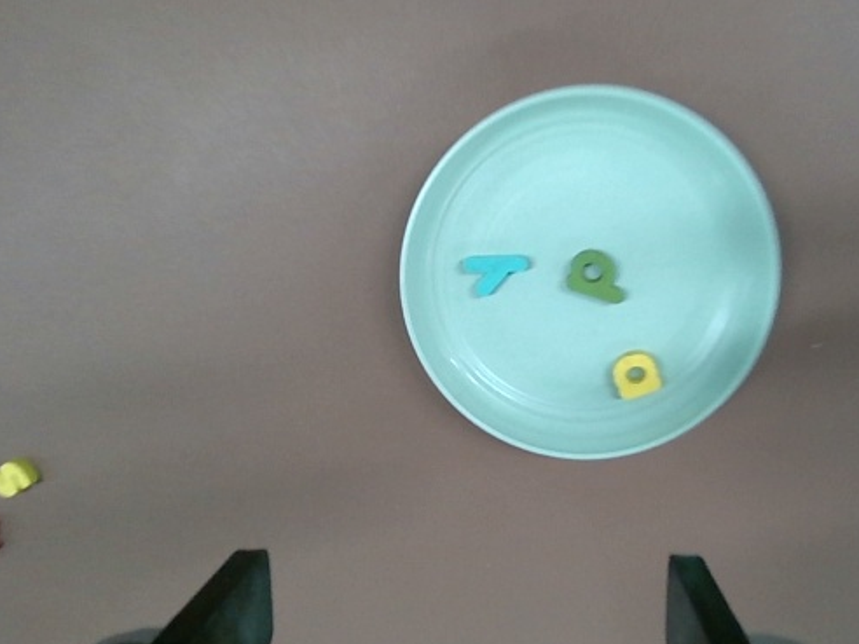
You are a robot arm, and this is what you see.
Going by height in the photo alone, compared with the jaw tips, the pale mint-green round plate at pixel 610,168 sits higher.
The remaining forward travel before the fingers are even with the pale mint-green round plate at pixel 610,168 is 21.0 cm.
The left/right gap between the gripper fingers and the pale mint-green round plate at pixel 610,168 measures 6.1 cm to the right.
